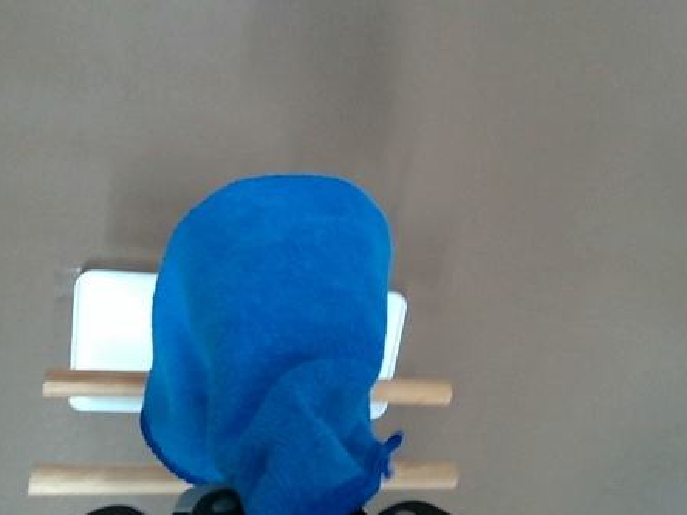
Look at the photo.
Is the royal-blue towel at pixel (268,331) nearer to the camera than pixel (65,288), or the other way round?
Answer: royal-blue towel at pixel (268,331)
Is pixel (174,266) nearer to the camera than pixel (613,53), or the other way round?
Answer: pixel (174,266)
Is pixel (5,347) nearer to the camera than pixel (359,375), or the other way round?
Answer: pixel (359,375)
